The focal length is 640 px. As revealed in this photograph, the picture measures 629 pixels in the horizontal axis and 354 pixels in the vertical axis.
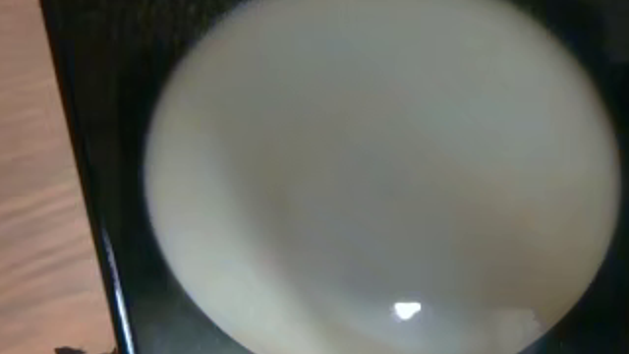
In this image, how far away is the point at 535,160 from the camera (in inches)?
2.77

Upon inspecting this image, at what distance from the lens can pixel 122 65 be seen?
72 mm

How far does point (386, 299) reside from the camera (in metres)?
0.080

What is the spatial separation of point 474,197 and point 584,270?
1.7 cm

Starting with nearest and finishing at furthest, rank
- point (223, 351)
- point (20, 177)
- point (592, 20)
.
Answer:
point (592, 20) < point (223, 351) < point (20, 177)

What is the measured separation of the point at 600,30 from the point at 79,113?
5.8 centimetres

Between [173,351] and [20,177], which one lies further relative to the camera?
[20,177]

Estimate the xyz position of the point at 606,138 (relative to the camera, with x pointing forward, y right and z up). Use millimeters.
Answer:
(69, 33, 4)

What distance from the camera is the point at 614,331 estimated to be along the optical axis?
0.078m

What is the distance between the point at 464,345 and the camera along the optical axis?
8.1 cm

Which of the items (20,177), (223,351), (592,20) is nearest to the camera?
(592,20)

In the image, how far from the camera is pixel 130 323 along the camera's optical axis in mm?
85

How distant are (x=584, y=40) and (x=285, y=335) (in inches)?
2.00

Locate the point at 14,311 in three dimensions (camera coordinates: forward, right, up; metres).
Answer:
(0.210, -0.092, -0.042)

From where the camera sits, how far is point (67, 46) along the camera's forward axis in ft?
0.235

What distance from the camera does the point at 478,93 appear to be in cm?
6.9

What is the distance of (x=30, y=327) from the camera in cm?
21.5

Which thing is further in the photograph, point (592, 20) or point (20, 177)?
point (20, 177)

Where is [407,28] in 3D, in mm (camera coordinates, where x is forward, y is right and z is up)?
(68, 10, 16)

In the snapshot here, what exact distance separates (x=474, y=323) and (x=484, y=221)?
1.5 cm

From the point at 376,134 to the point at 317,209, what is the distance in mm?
11
